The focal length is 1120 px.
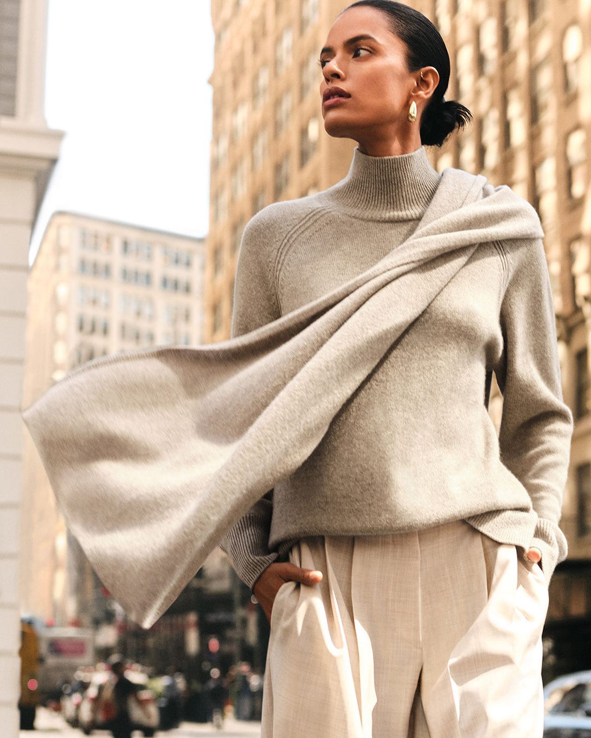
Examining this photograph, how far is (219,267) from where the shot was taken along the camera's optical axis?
48062 millimetres

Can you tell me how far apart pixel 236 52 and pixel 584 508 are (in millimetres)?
32097

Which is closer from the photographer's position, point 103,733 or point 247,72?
point 103,733

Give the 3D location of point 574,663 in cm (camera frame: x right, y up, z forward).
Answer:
(604, -638, 2430)

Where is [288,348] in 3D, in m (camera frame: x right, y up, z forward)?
(-0.01, 0.03, 1.60)

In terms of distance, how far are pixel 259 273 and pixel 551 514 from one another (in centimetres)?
61

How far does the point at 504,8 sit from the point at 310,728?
2753cm

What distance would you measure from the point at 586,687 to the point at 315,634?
347 inches

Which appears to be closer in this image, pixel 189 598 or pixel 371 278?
pixel 371 278

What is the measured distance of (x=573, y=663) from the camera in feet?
79.8

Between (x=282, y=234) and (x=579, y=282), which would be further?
(x=579, y=282)

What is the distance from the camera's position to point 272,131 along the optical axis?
4322cm

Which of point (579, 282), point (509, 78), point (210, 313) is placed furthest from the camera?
point (210, 313)

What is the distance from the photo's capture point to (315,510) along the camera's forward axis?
1.62 m

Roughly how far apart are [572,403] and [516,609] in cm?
2152

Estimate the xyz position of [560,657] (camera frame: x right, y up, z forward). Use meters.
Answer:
(5.75, -6.25, 24.31)

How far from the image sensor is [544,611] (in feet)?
5.32

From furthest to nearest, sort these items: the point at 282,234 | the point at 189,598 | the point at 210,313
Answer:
the point at 210,313, the point at 189,598, the point at 282,234

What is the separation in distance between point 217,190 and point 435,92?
160 ft

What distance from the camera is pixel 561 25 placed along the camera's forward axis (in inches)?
946

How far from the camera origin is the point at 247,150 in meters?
46.0

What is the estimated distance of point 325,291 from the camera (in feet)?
5.71

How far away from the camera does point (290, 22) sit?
41281mm
